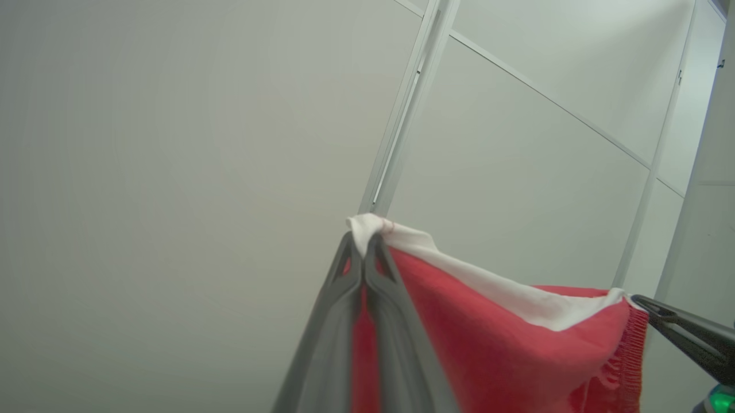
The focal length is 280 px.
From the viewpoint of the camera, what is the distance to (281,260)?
0.629 m

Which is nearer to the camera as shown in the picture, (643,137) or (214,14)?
(214,14)

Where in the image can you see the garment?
(488, 339)

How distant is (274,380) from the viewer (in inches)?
24.72

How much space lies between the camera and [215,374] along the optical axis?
59.5cm

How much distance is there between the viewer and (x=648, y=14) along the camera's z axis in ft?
3.133

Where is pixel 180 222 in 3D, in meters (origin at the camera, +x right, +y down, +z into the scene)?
(-0.368, 0.043, 0.554)

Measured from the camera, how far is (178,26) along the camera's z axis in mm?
521

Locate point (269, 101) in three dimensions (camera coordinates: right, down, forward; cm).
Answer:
(-20.4, -20.7, 59.2)

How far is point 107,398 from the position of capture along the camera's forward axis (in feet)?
1.721

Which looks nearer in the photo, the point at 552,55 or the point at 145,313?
the point at 145,313

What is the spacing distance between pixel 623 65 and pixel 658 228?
2.110ft

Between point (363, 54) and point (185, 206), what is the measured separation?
0.503m

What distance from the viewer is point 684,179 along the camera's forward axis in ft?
3.549

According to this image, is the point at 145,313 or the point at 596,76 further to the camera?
the point at 596,76

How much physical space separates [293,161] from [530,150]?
0.690 meters

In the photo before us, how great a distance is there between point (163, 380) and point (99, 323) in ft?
0.552

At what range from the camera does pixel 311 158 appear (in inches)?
24.93
